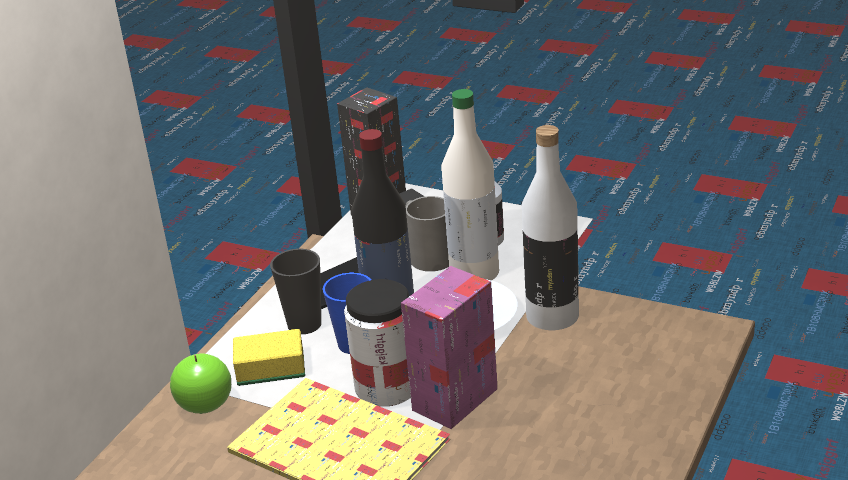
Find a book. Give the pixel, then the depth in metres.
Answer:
[337,438], 1.703 metres

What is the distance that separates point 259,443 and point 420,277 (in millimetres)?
428

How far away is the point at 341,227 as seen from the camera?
85.05 inches

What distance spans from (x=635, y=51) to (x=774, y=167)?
888 mm

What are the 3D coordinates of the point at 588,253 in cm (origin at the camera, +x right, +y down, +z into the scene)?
(42.9, 3.5, 345.0)

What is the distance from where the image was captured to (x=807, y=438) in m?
2.79

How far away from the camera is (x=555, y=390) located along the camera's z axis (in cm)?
176.7

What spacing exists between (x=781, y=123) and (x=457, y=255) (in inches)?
89.50

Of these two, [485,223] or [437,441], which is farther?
[485,223]

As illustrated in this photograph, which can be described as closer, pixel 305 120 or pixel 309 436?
pixel 309 436

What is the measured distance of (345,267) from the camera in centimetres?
204.3

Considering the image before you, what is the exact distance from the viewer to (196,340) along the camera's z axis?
3.26m

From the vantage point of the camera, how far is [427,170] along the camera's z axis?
3889mm

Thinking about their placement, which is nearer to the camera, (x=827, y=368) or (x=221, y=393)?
(x=221, y=393)

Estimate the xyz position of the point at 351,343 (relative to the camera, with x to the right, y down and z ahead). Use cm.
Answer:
(-9.5, 13.5, 172.8)

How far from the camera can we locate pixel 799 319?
10.306 ft

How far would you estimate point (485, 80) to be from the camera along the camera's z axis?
437.3cm

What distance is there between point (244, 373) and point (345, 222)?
0.43 metres

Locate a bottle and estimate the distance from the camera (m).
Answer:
(469,195), 1.907 m
